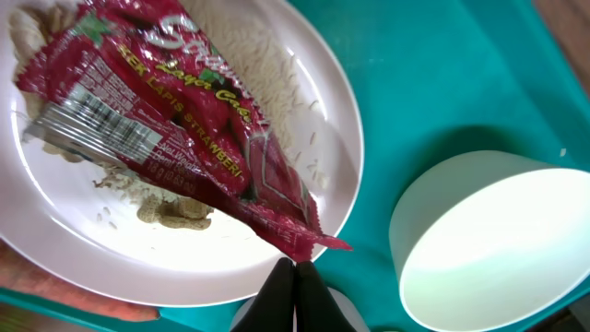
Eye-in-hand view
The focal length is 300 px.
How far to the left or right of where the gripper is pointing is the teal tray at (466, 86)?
right: 9.2 cm
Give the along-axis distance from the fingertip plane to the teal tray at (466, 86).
9.2 cm
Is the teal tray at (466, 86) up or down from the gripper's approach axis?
up
